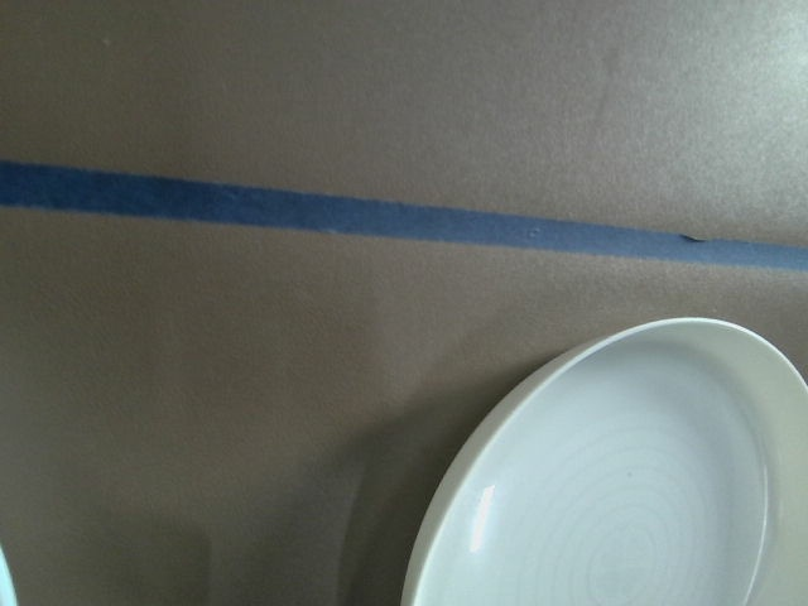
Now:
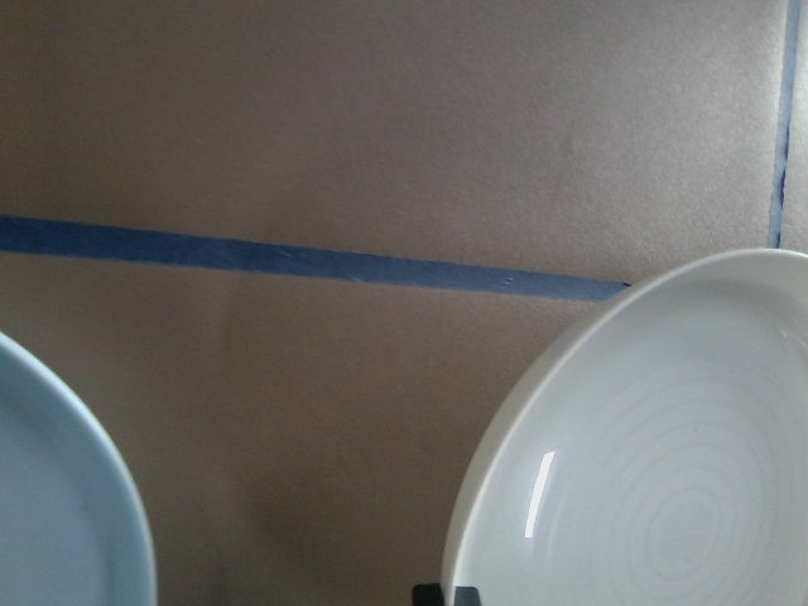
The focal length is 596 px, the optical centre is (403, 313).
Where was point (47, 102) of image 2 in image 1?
out of view
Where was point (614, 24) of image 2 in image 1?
out of view
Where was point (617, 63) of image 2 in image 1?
out of view
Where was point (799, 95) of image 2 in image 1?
out of view
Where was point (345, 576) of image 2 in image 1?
out of view
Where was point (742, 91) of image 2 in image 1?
out of view
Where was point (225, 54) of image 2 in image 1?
out of view
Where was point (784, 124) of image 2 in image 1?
out of view
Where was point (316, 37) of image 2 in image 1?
out of view
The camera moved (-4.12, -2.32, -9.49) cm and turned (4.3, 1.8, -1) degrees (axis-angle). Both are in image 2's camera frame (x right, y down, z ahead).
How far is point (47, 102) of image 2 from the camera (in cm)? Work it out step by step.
In image 1: out of view, so can't triangulate
Depth ≈ 16.9 cm
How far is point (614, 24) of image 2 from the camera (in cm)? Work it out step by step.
In image 1: out of view, so can't triangulate
Depth ≈ 25.6 cm
